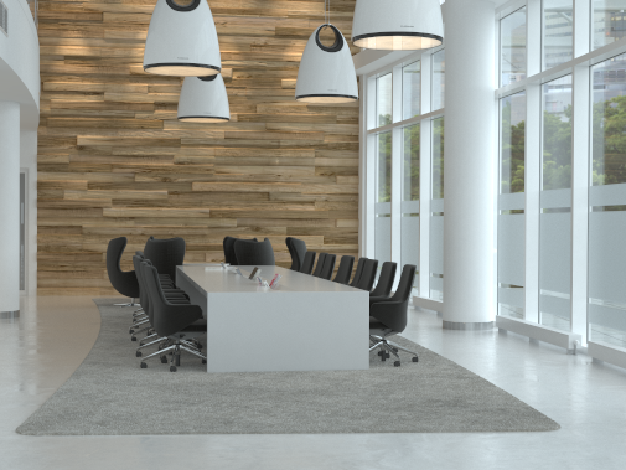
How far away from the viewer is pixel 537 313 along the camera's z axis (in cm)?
1362

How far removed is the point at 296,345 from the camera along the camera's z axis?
10.1 m

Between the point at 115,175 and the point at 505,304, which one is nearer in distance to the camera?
the point at 505,304

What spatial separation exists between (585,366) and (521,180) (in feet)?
13.7

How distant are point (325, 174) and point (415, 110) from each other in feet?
10.1

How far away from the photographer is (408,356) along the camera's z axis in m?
11.3

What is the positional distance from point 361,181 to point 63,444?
15051 millimetres

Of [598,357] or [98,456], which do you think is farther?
[598,357]

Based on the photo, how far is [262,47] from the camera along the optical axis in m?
21.3

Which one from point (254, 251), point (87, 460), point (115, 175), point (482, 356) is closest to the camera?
point (87, 460)

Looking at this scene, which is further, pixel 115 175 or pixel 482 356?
pixel 115 175

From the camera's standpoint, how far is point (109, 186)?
2099cm

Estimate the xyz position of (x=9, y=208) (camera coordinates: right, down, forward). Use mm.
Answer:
(-4321, -370, 15758)

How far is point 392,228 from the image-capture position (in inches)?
780

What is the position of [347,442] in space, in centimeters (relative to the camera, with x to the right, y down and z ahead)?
(22, 129, 686)

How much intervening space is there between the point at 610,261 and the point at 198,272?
5394mm

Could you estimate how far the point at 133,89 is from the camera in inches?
826

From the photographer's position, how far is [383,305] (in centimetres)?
1044

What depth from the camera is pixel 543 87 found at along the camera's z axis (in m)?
13.5

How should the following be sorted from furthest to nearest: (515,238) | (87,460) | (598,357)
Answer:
(515,238)
(598,357)
(87,460)

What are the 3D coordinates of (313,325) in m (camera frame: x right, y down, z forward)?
(0.00, 0.83, 10.14)

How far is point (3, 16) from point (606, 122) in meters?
6.48

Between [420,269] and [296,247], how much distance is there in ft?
6.88
